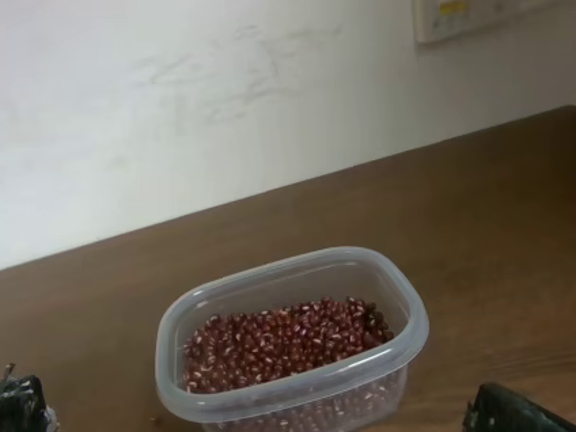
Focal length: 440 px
The separation between the fingertips and the bowl located at x=273, y=417 measures 16.4cm.
